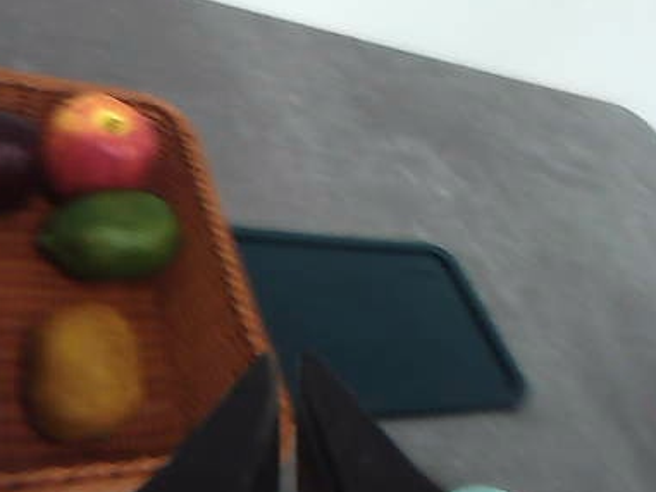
Any idea how wide the golden oval fruit is?
[A] 5.8 cm
[B] 2.7 cm
[C] 1.3 cm
Answer:
A
Which is nearer to the camera, would you say: the plate or the golden oval fruit?
[A] the plate
[B] the golden oval fruit
Answer:
B
